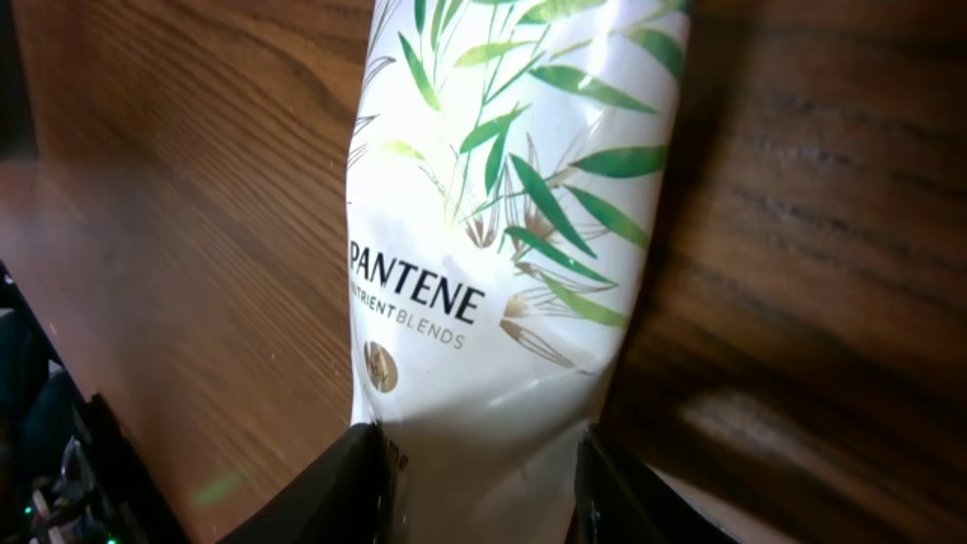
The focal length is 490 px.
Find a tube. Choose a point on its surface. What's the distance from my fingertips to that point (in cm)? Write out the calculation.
Where the fingertips would meet: at (478, 450), depth ≈ 9.5 cm
Tube: at (511, 130), depth ≈ 7.1 cm
Forward = object depth - fingertip depth = 7.1 - 9.5 = -2.4 cm
Right of the fingertips ≈ 0.5 cm
Down from the fingertips ≈ -5.5 cm
Total distance = sqrt(forward^2 + right^2 + down^2) = sqrt((-2.4)^2 + 0.5^2 + (-5.5)^2) = 6.0 cm
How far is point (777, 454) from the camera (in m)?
0.081
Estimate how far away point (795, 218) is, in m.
0.071
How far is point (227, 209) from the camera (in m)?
0.184
